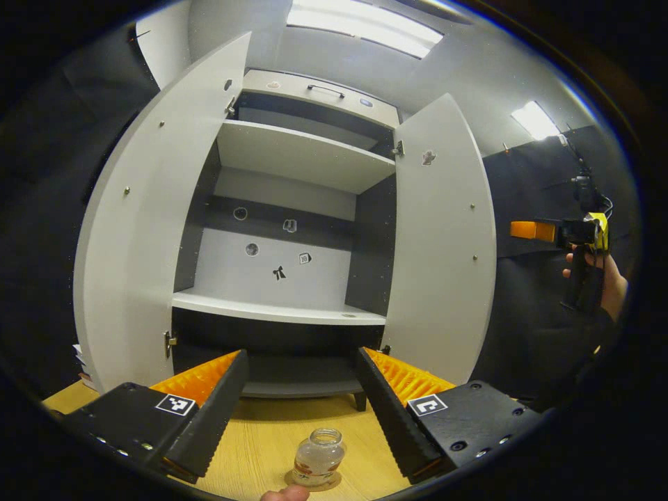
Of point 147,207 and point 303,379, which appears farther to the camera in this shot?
point 303,379

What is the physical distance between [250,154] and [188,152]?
274 millimetres

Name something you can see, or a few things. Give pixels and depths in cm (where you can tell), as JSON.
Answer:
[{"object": "round cork coaster", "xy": [335, 481]}, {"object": "wooden table", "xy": [264, 445]}, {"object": "cabinet", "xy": [289, 229], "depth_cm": 63.6}]

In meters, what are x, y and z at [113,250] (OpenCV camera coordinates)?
(-0.194, -0.001, 0.125)

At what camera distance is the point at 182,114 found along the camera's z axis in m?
0.183

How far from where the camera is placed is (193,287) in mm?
523

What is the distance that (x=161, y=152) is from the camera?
0.173m

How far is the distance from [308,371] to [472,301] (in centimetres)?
44.0

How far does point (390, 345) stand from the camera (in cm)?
41.2

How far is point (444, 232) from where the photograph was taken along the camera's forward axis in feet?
1.147

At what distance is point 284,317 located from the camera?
14.40 inches

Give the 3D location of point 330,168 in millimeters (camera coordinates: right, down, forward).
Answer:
(-5, -253, 571)

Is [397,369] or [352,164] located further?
[352,164]

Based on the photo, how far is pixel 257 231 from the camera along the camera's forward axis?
602 millimetres

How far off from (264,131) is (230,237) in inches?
13.35

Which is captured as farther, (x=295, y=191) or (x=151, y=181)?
(x=295, y=191)

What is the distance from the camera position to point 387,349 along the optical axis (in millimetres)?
416

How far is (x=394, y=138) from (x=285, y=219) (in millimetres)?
414
